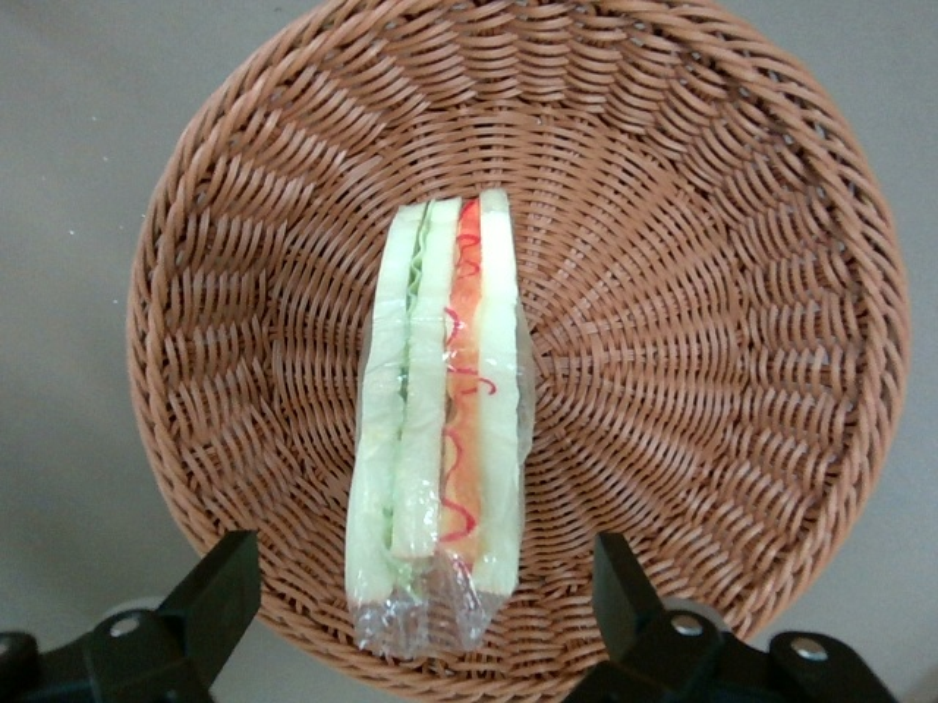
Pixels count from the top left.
Measured along the approach axis, the fingertips are short of the sandwich located at (437, 425) by 1.4 centimetres.
To line the gripper up with the sandwich located at (437, 425), it should move 0.1 centimetres right and 3.0 centimetres up.
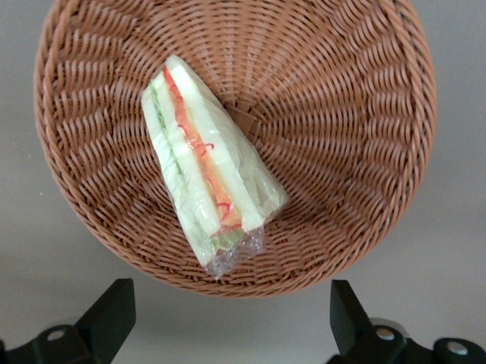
Measured along the approach axis, the fingertips are short of the sandwich by 5.3 centimetres.
To line the gripper up with the sandwich, it should move 2.0 centimetres left and 4.8 centimetres up.
